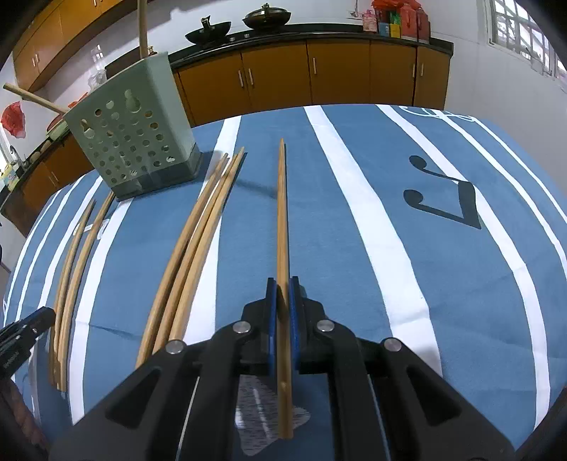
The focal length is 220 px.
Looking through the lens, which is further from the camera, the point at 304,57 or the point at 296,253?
the point at 304,57

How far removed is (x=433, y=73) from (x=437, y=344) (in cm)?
183.0

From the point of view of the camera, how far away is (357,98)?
1.186 m

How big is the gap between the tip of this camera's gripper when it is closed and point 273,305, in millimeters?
35

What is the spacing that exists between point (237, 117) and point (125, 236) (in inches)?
9.86

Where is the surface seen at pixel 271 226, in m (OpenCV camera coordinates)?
(-0.009, -0.003, 0.164)

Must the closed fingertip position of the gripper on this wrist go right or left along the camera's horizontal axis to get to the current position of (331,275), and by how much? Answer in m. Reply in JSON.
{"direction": "right", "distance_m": 0.029}

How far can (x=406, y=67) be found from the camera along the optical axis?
38.57 inches

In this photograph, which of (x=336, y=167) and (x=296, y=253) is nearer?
(x=296, y=253)

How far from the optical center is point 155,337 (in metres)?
0.115

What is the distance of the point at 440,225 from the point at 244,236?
0.515 feet

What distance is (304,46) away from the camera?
35.69 inches

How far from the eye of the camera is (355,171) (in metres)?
0.195

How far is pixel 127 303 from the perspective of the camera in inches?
5.27

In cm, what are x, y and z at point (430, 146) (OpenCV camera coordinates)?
(19.3, -11.1, 22.1)

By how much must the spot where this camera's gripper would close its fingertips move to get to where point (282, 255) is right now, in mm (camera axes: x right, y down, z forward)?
(-1, -21, 12)

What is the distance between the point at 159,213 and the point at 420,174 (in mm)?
267

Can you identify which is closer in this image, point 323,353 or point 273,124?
point 323,353

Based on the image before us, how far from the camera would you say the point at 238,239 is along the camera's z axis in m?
0.160

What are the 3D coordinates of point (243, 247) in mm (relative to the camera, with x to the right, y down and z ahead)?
(-28, 12, 155)

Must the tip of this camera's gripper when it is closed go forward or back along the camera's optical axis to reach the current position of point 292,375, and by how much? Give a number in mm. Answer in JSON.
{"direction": "back", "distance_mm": 32}

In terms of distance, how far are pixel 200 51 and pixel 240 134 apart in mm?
1190

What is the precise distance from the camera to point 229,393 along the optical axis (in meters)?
0.047

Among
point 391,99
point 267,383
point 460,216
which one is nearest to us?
point 267,383

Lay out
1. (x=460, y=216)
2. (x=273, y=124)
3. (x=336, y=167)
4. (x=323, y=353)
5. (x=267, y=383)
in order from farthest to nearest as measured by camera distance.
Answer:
(x=273, y=124) > (x=336, y=167) > (x=460, y=216) > (x=267, y=383) > (x=323, y=353)

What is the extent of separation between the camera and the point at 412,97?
1158mm

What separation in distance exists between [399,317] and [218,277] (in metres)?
0.119
